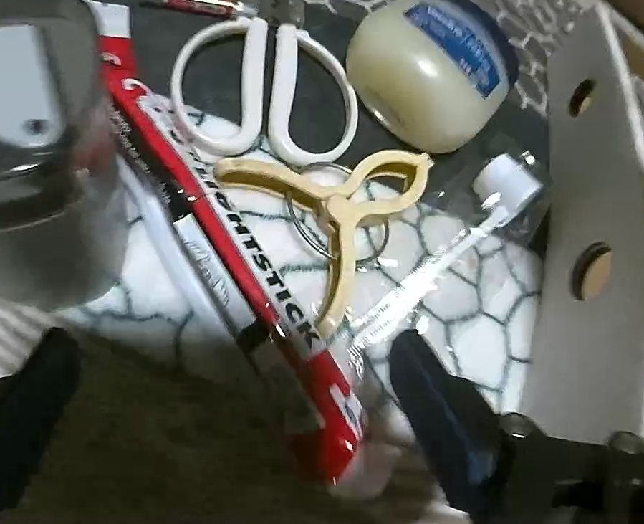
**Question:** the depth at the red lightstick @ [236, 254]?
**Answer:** 12.6 centimetres.

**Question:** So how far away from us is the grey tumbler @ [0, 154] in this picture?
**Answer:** 5.5 centimetres.

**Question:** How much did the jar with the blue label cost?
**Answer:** I can't tell the jar's price from the photo.

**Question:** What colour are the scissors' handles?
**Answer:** White

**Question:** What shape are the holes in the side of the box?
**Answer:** Round

